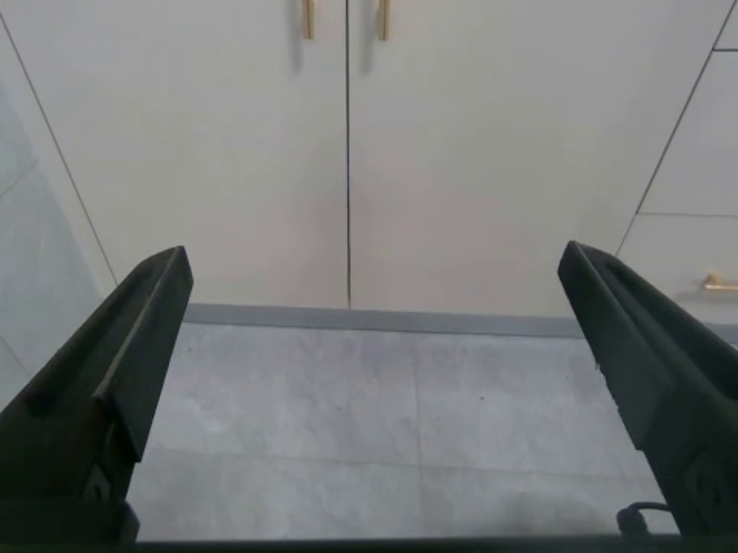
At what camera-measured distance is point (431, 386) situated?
0.91m

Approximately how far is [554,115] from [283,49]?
34.2 centimetres

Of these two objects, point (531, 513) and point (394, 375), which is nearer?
point (531, 513)

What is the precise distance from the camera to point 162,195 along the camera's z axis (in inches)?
28.70

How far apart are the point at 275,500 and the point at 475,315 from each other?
49.6 cm

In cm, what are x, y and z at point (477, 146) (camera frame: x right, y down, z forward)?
(14.2, -17.2, 66.2)

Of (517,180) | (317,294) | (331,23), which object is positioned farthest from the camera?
(317,294)

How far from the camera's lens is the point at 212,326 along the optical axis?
1.01 meters

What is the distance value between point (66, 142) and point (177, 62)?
22.0 centimetres

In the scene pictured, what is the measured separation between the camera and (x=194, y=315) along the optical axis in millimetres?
991

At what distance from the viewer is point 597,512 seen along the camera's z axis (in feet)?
2.44

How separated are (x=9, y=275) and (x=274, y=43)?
18.65 inches

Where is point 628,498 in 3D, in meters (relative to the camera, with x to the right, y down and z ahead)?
(0.394, 0.339, 0.763)

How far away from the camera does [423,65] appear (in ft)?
1.94

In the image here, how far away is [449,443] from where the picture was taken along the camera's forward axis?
823 mm

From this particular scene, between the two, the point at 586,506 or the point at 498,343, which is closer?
the point at 586,506

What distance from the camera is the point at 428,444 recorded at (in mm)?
820

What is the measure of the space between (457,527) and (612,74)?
0.64 m

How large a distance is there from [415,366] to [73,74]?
0.72m

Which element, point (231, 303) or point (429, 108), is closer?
point (429, 108)

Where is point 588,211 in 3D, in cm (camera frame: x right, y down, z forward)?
(31.4, -9.4, 72.8)

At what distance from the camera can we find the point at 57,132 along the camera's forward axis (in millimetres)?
662

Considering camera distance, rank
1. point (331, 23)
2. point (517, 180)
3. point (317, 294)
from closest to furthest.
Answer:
point (331, 23), point (517, 180), point (317, 294)
